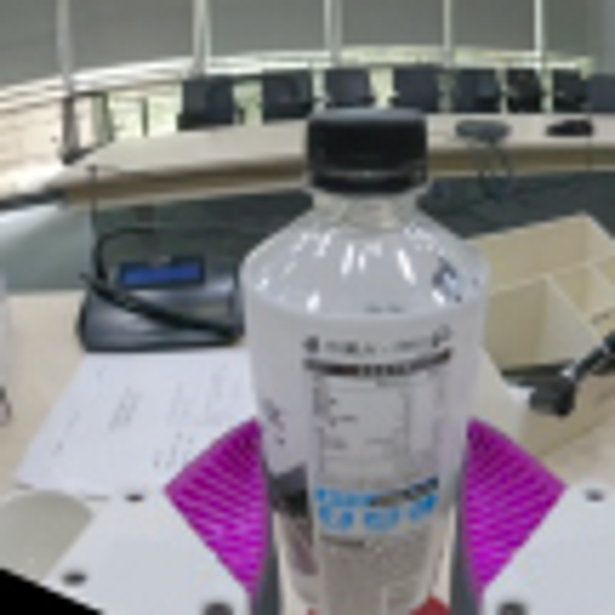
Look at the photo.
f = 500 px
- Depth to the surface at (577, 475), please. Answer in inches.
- 12 in
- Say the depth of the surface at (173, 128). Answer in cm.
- 454 cm
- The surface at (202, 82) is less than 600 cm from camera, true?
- Yes
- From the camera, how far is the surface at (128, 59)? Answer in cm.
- 422 cm
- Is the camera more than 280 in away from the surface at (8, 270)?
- No
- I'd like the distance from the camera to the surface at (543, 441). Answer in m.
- 0.33 m
